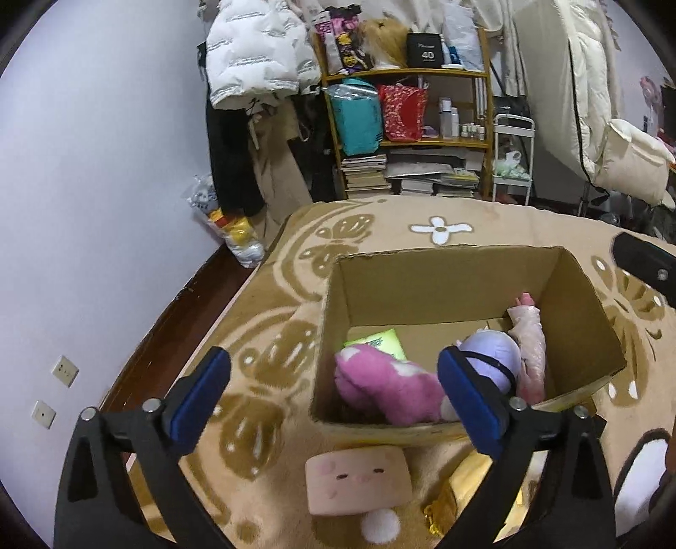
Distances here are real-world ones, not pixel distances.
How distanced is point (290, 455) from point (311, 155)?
114.4 cm

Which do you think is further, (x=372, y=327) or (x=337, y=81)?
(x=337, y=81)

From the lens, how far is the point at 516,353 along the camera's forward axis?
0.616ft

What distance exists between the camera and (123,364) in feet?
2.34

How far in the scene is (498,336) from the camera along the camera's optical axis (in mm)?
202

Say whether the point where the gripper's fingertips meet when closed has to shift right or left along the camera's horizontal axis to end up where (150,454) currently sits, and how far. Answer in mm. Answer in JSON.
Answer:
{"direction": "left", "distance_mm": 46}

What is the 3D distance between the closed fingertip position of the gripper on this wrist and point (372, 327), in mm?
164

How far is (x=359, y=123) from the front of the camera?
2.930 ft

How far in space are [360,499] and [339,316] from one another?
6.06 inches

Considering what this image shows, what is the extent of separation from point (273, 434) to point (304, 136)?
112.2 cm

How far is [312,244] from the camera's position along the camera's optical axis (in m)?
0.47

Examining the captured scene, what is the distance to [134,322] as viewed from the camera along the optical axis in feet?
2.56

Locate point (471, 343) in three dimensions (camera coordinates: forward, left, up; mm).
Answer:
(208, -125, -62)

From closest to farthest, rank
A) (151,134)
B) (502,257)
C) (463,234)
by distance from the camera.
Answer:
(502,257), (463,234), (151,134)

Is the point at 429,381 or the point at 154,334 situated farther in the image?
the point at 154,334

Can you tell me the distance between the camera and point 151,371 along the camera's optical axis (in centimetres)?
80.9

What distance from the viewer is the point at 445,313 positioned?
0.26 metres

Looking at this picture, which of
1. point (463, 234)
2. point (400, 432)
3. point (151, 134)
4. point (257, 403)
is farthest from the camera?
point (151, 134)

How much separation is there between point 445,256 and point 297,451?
8.67 inches

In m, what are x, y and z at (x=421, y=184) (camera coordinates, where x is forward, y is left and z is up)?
(1.065, -0.389, 0.404)

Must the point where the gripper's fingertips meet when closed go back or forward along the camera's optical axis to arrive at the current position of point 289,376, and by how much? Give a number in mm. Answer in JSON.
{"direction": "forward", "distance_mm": 137}

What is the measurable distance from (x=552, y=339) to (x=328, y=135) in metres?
1.13

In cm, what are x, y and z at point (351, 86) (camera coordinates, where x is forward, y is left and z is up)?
(81.8, -6.9, 73.3)

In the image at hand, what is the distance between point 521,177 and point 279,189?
3.440 feet

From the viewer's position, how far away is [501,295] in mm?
236

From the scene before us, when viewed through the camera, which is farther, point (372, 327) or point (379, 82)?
point (379, 82)

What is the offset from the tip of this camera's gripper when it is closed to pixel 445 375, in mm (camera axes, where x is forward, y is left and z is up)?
(-35, -47, -7)
